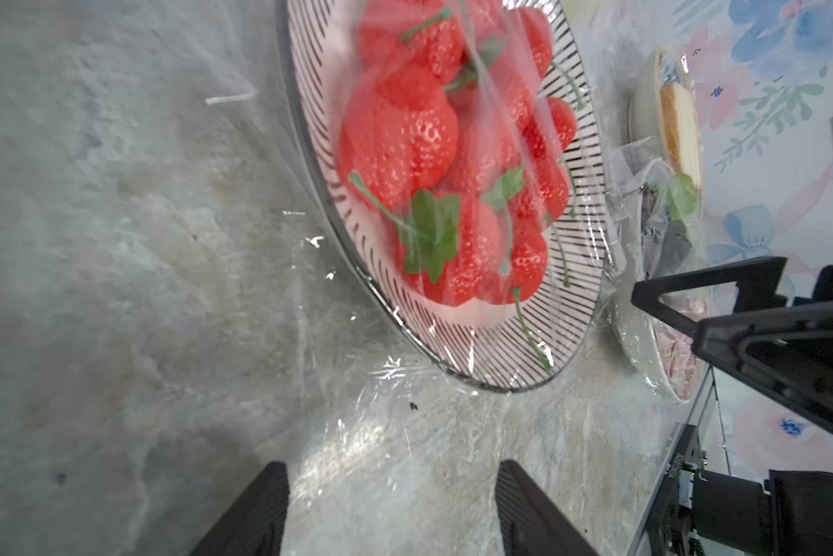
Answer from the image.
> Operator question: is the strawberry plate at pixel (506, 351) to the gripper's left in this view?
No
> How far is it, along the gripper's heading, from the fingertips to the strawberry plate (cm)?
~5.7 cm
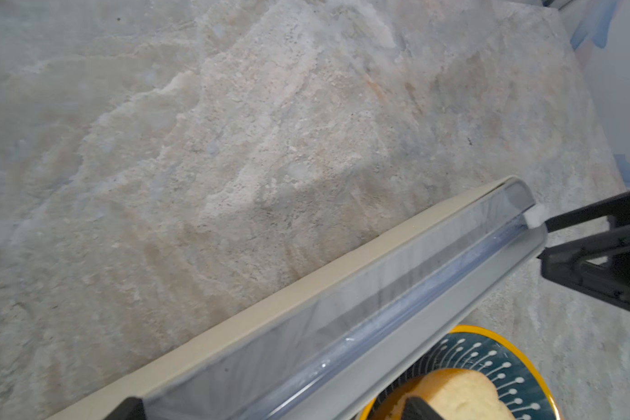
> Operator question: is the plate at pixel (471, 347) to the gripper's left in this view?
No
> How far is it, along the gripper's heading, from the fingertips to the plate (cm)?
~8.9 cm
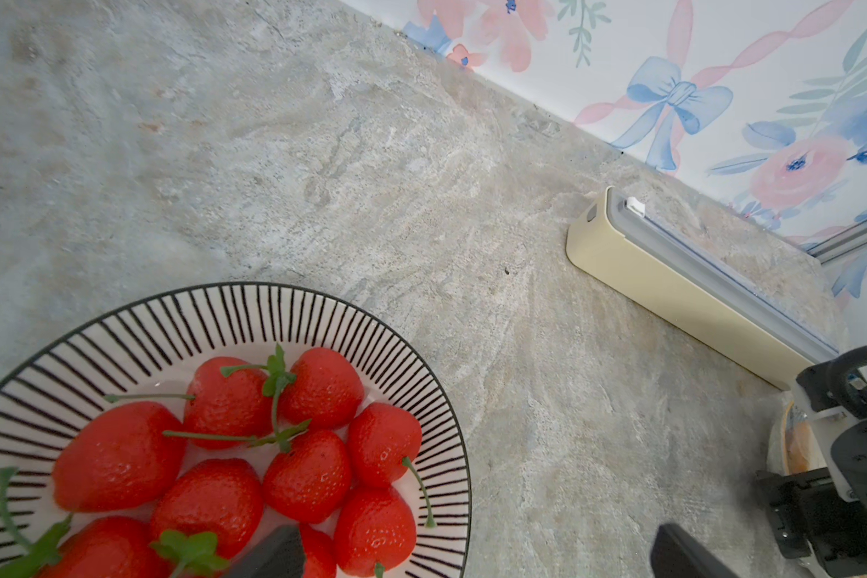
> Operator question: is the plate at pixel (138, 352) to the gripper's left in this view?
Yes
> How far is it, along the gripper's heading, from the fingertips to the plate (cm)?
~8.4 cm
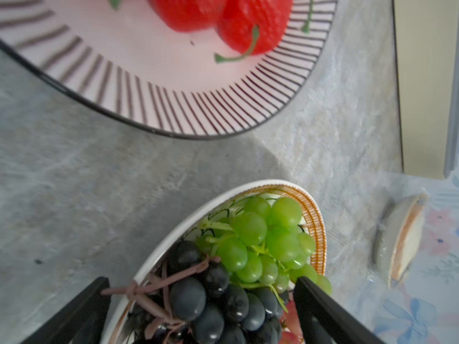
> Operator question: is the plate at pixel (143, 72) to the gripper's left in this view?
Yes
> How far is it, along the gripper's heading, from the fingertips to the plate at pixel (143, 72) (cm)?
~4.2 cm
